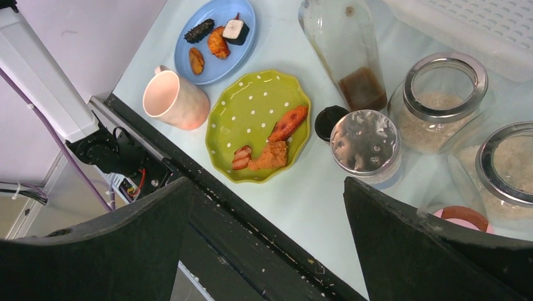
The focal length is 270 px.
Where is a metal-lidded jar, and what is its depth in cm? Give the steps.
Location: (437, 100)
Endpoints: (408, 72), (465, 125)
Size in the image = √((465 - 408)² + (125 - 72)²) = 78 px
Physical size ≈ 7.4 cm
Depth = focal length · physical size / size in the image = 270 · 7.4 / 78 = 25.6 cm
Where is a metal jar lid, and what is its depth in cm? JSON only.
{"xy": [454, 59], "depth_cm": 25.5}
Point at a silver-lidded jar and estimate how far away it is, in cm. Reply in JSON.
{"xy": [365, 142], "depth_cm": 22.7}
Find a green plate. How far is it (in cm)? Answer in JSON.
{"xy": [265, 94], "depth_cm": 46.2}
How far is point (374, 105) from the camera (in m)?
0.350
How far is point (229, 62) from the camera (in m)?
0.523
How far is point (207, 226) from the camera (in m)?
0.455
